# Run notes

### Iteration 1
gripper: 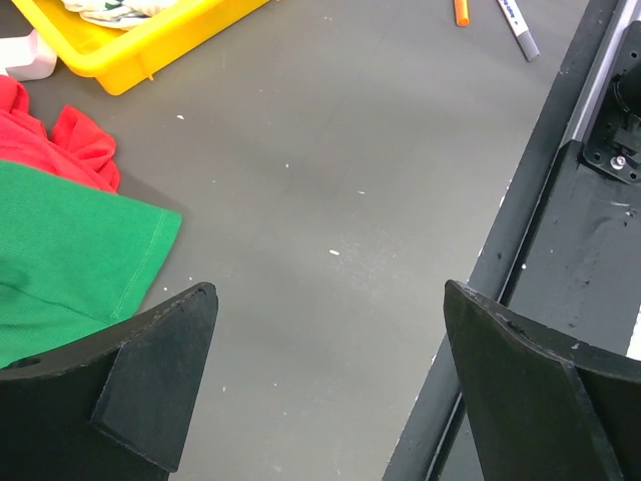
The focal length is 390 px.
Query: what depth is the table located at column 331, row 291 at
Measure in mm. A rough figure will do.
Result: Close to 335mm.
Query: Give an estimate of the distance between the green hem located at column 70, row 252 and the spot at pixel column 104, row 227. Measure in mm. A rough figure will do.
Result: It's about 27mm.
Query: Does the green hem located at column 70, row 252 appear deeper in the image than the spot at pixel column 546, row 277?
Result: nope
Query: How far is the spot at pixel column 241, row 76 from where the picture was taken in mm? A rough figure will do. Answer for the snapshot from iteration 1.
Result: The camera is 372mm from the spot at pixel column 241, row 76.
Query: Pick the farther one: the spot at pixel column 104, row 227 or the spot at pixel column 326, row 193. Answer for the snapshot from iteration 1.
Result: That would be the spot at pixel column 326, row 193.

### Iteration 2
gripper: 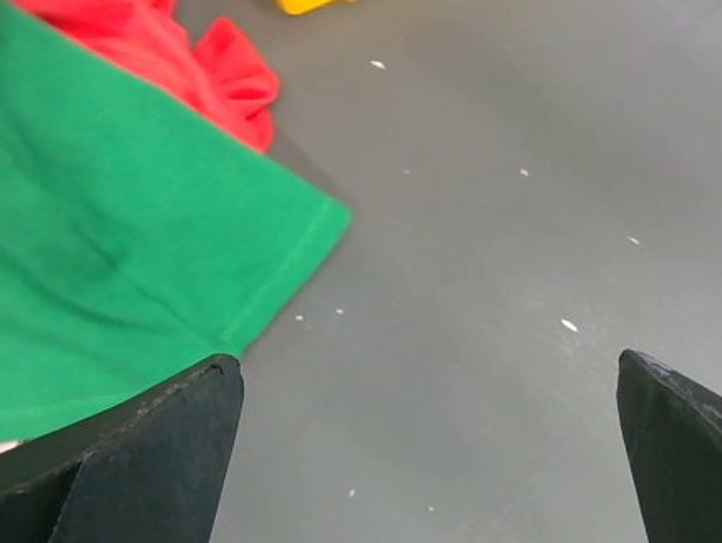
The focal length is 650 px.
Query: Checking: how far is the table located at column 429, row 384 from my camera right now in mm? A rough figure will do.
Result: It's 334mm away.
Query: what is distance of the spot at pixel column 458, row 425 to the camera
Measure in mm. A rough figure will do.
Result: I'd estimate 328mm.
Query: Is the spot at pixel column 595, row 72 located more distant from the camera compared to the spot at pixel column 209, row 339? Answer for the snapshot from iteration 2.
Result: yep
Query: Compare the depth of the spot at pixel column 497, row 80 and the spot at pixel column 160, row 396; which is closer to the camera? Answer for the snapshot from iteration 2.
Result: The spot at pixel column 160, row 396 sits closer.
